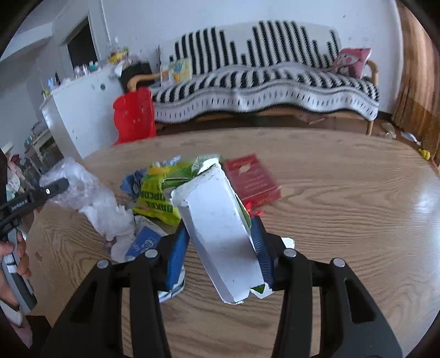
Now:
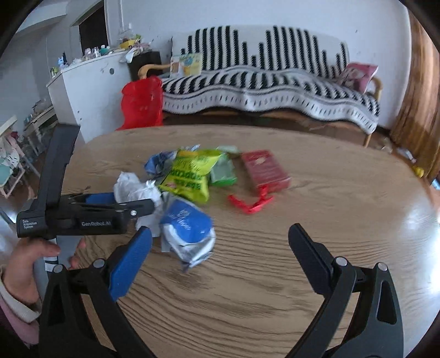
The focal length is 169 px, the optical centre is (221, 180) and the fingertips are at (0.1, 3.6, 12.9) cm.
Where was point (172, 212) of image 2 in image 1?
[137, 242]
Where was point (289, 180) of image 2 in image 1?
[280, 189]
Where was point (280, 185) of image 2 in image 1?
[269, 197]
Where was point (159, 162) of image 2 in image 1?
[135, 181]
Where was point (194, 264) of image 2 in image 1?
[164, 299]
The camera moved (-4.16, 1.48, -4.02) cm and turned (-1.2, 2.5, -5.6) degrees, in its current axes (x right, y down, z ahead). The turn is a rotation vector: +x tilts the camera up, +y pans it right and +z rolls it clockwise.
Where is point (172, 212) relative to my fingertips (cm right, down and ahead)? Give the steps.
In image 1: (137, 242)
Lens distortion: too large to triangulate
Estimated depth: about 18.8 cm
Right of the camera: about -5.7 cm
Down from the camera: about 3.7 cm
From the fingertips = (right, down, depth) - fingertips = (-5.7, 3.7, 18.8) - (0.1, 3.6, 12.9) = (-5.8, 0.1, 5.9) cm
Would the fingertips close on that exact spot? no
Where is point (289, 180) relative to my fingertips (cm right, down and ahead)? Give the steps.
In image 1: (280, 189)
Lens distortion: too large to triangulate
Estimated depth: about 24.6 cm
Right of the camera: about 10.6 cm
Down from the camera: about 0.0 cm
From the fingertips = (right, down, depth) - fingertips = (10.6, 0.0, 24.6) - (0.1, 3.6, 12.9) = (10.5, -3.6, 11.7) cm
Would the fingertips close on that exact spot? no
